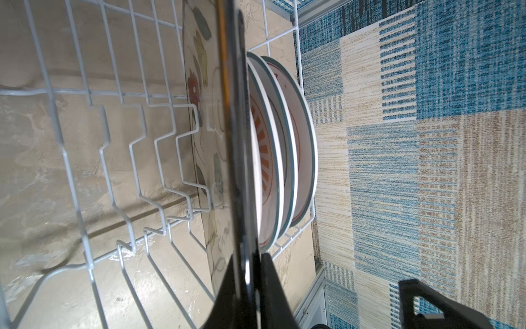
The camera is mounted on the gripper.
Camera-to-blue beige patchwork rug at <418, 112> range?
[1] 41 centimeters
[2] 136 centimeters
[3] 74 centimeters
[1] 41 centimeters
